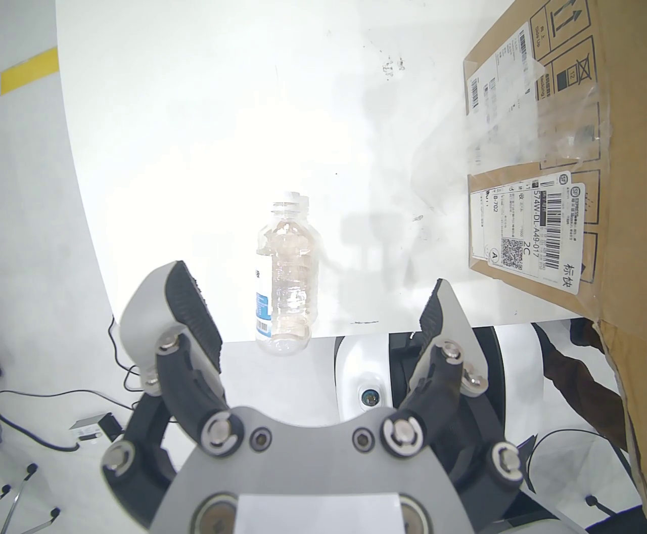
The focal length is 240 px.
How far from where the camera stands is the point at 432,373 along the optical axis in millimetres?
79

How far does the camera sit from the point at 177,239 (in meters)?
0.314

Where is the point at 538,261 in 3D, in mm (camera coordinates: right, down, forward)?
(179, -7, 185)

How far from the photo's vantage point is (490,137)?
0.232 m

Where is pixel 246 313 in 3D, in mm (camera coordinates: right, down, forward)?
(-91, 59, 325)

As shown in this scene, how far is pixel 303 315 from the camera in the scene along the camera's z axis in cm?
28.3

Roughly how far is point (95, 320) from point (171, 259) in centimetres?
113.3

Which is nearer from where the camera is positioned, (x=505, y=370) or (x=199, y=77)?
(x=199, y=77)

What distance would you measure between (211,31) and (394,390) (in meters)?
0.783

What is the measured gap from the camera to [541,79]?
15.7 cm

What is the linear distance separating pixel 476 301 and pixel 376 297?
0.418ft

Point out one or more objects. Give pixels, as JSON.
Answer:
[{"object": "clear bottle", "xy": [285, 273]}]

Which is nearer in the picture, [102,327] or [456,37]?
[456,37]

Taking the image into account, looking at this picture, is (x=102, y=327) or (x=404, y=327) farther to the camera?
(x=102, y=327)

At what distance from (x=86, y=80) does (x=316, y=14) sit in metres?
0.302

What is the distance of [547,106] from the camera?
157 millimetres

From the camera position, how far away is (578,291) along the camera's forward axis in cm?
15.0

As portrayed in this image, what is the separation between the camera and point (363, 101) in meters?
0.265
